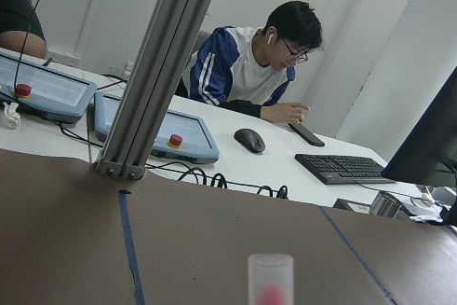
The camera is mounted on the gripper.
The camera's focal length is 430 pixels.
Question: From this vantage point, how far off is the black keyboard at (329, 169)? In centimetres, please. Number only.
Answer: 132.2

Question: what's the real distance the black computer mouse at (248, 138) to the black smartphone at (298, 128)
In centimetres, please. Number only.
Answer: 41.1

